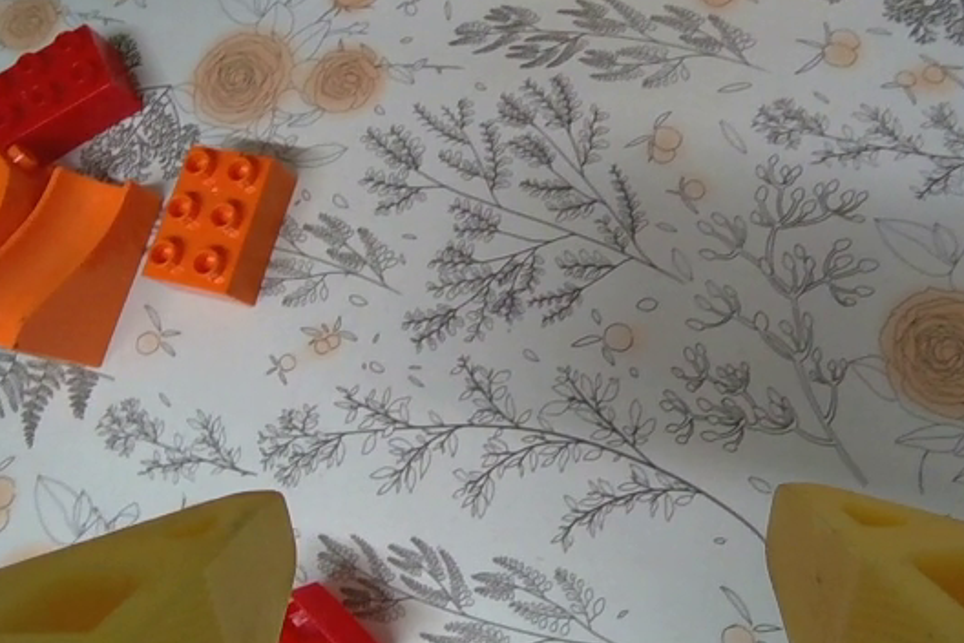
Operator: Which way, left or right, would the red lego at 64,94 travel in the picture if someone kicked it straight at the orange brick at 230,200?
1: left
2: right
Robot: 2
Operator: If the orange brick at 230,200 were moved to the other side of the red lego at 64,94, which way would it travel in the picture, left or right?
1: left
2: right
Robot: 1
